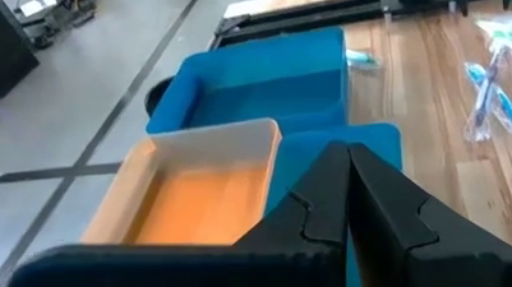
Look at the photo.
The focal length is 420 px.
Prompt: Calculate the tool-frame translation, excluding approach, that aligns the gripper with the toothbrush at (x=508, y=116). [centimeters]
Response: right by 21 centimeters, down by 13 centimeters

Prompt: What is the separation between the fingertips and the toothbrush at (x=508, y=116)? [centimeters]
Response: 42 centimeters

